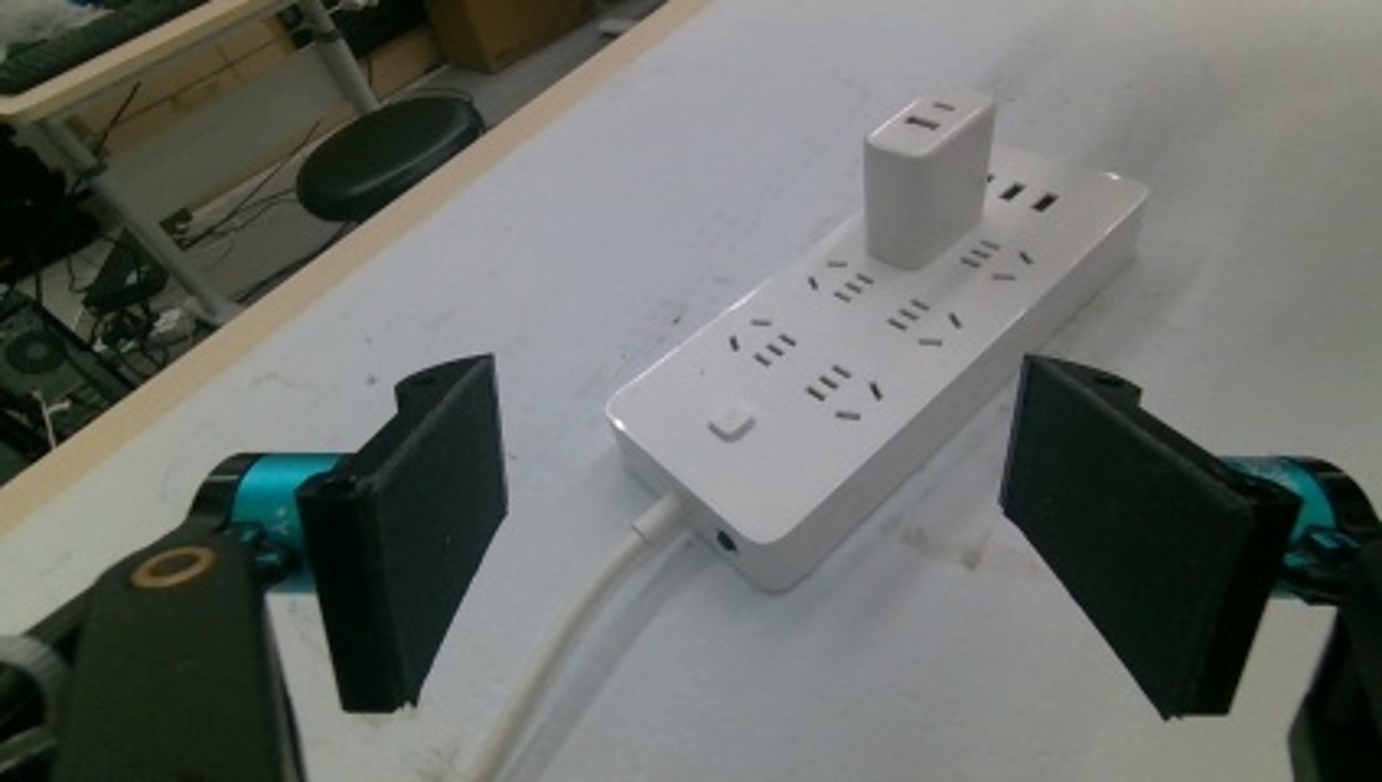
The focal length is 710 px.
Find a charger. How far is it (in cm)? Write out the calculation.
Pixel: (927, 177)
Opposite edges: (930, 96), (930, 262)
Apparent span = 262 − 96 = 166 px
Physical span ≈ 5.8 cm
Distance from the camera = focal length × physical span ÷ apparent span = 710 × 5.8 ÷ 166 = 24.8 cm
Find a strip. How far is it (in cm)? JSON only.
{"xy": [881, 350], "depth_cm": 24.3}
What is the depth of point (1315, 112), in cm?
32.9
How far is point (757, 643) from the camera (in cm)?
21.2
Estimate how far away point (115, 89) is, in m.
1.063
